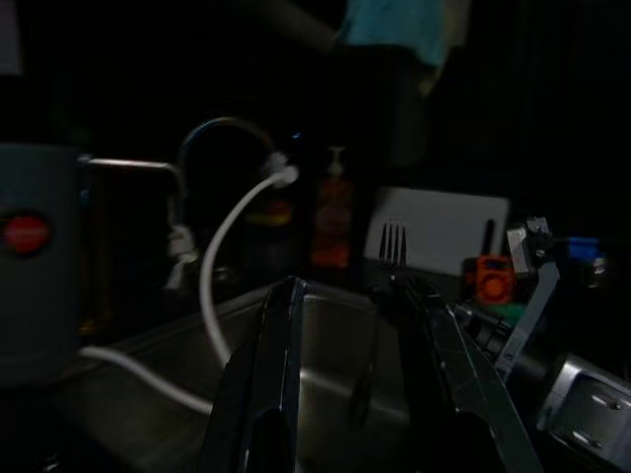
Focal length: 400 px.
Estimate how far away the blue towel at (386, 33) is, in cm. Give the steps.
Physical span: about 18.2 cm
Opposite edges: (340, 33), (444, 33)
Apparent span = 444 - 340 = 104 px
Distance from the camera = focal length * physical span / apparent span = 400 * 18.2 / 104 = 70.0 cm
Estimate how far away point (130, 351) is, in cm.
54.3
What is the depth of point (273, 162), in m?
0.68
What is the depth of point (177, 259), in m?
0.64
